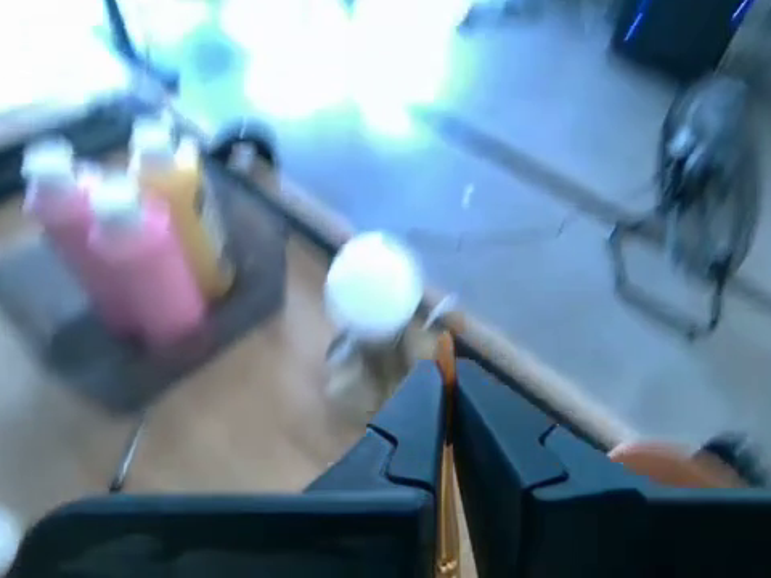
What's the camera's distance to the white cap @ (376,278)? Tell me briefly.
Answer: Somewhere near 0.301 m.
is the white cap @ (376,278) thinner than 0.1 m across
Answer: Yes.
